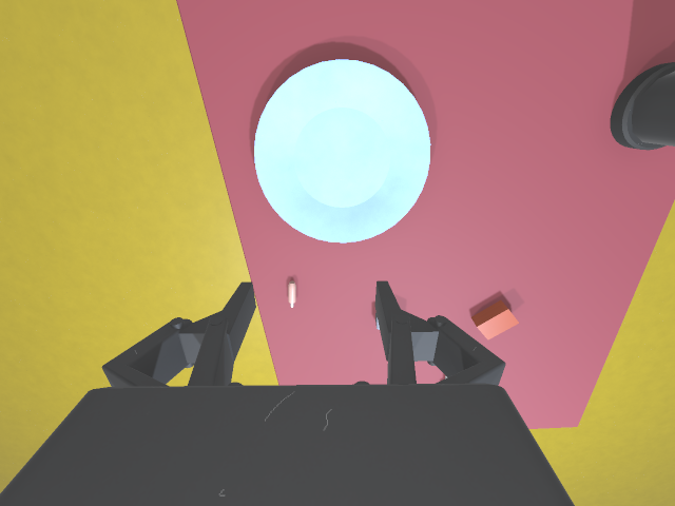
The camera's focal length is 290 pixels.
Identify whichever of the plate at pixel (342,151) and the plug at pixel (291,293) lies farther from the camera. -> Probably the plug.
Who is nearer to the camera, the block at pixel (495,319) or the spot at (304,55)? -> I'd say the spot at (304,55).
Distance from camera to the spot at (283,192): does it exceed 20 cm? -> yes
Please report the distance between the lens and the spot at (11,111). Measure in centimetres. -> 103.6 cm from the camera.
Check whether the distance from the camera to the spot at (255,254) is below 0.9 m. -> yes
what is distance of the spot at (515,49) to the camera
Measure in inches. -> About 12.7 in.
